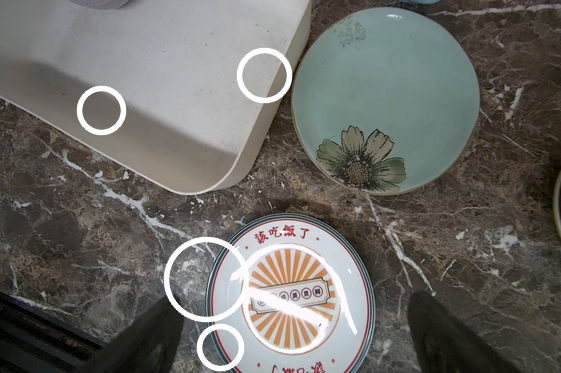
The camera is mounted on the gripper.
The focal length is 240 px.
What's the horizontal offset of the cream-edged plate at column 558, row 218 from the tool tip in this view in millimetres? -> 263mm right.
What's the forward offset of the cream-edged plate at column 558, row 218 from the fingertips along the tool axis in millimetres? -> 124mm.
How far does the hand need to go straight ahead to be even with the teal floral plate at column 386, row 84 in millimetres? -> 225mm.
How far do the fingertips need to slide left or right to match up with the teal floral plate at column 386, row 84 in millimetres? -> 108mm right.
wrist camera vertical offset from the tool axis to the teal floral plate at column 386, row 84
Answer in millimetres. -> 51mm up.
